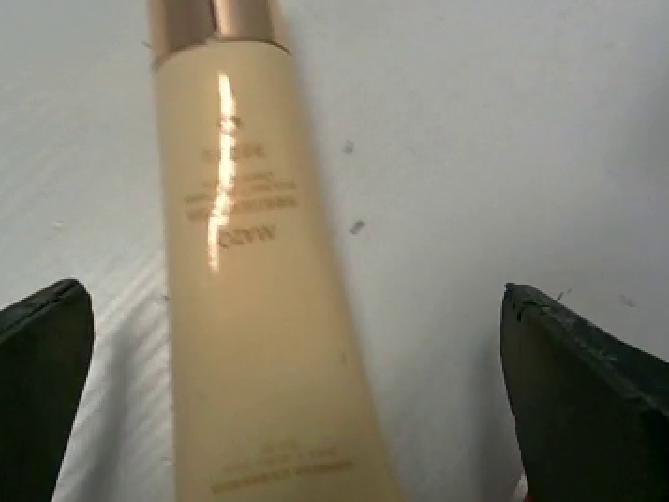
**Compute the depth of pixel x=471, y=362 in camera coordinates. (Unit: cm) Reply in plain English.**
The range from the camera to pixel x=471, y=362 is 18.4cm.

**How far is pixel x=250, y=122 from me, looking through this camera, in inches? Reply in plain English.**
From where the picture was taken, pixel x=250, y=122 is about 6.3in away.

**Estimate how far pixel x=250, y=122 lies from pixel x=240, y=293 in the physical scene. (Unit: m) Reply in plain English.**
The actual distance between pixel x=240, y=293 and pixel x=250, y=122 is close to 0.037m.

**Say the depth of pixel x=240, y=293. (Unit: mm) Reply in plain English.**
The range from the camera to pixel x=240, y=293 is 159mm.

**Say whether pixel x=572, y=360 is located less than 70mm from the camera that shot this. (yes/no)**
no

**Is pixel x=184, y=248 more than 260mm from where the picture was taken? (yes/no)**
no

